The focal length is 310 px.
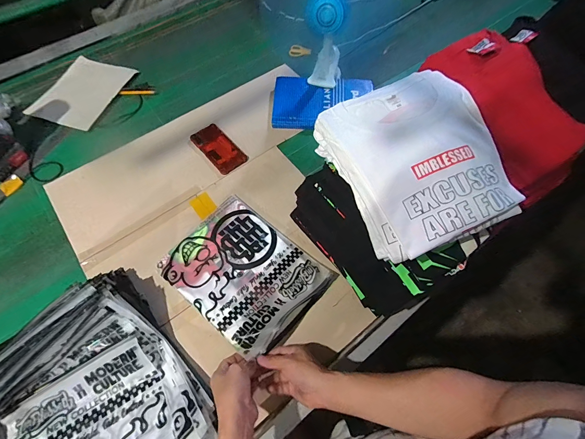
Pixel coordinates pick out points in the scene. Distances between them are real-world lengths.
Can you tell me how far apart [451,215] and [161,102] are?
83.9cm

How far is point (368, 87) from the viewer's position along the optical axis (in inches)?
33.96

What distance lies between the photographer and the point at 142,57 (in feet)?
3.202

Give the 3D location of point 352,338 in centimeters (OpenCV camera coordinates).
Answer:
(11.9, 23.4, 60.2)

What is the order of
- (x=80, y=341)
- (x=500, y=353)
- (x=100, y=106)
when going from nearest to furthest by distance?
(x=80, y=341), (x=100, y=106), (x=500, y=353)

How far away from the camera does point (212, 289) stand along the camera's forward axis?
2.027 ft

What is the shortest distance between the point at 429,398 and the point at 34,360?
0.619 m

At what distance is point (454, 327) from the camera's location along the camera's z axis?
154.9 centimetres

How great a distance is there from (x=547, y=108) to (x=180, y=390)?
780 millimetres

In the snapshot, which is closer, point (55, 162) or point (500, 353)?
point (55, 162)

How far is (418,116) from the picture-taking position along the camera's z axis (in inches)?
18.18

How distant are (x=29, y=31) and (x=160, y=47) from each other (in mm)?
1072

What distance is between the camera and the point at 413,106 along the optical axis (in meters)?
0.473

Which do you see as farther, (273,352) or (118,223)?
(118,223)

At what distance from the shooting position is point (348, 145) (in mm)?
468

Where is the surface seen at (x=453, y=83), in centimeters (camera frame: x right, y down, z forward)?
(26.3, -22.2, 49.9)

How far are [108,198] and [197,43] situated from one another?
0.623 metres

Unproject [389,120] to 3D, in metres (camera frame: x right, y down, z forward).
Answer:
(0.148, -0.152, 0.469)

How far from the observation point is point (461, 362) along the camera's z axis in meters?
1.512

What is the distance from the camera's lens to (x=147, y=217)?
73.7cm

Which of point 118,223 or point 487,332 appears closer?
point 118,223

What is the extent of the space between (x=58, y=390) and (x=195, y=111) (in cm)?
70.2

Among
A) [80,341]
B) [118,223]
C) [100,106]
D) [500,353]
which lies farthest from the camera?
[500,353]
